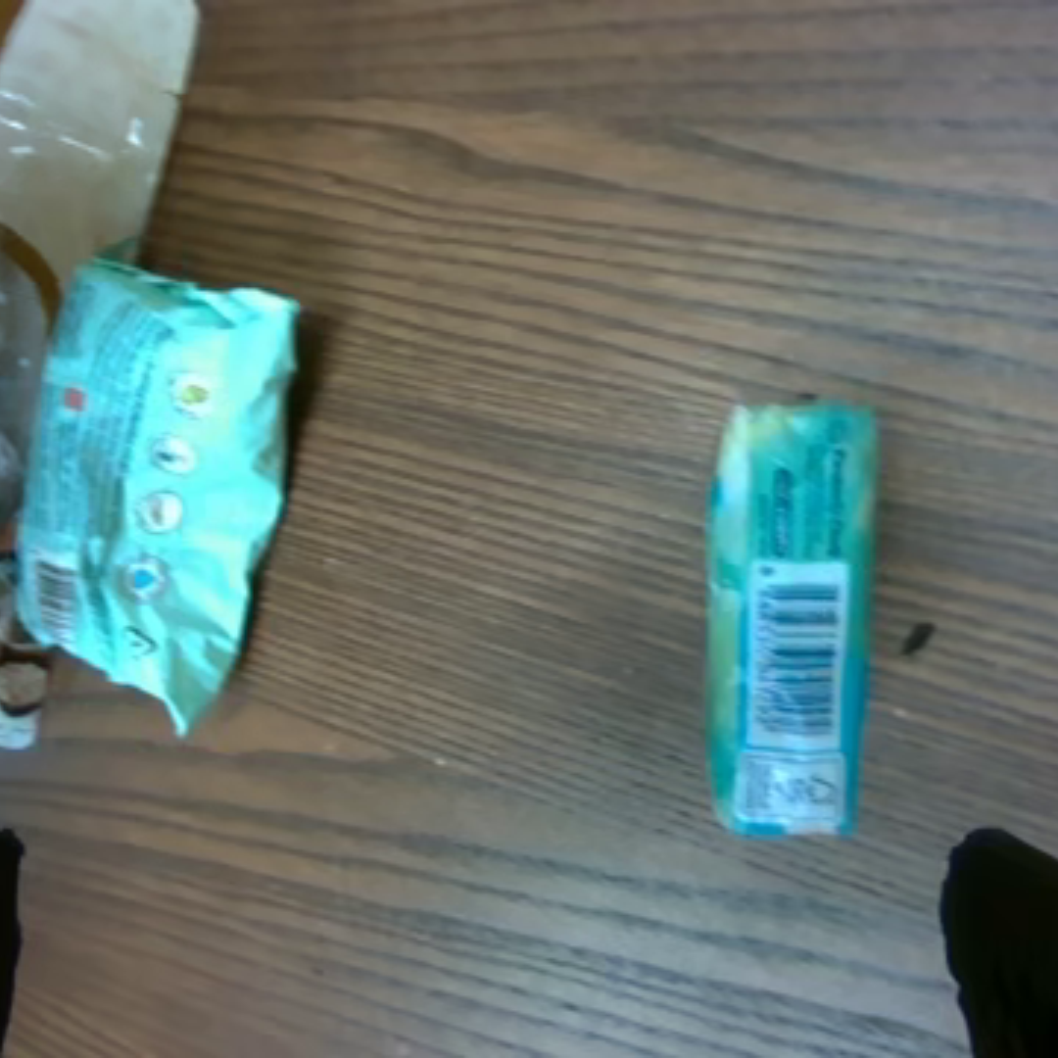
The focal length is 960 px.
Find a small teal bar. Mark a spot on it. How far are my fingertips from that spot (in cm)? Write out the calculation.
Where the fingertips would meet: pixel (501, 874), depth: about 9.5 cm
Small teal bar: pixel (792, 615), depth: about 16.0 cm
Forward = object depth - fingertip depth = 16.0 - 9.5 = 6.5 cm
Right of the fingertips: about 4.9 cm
Down from the fingertips: about -2.0 cm
Distance = sqrt(forward^2 + right^2 + down^2) = sqrt(6.5^2 + 4.9^2 + (-2.0)^2) = 8.4 cm
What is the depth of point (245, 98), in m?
0.254
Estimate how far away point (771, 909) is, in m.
0.218
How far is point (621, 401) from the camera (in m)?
0.222
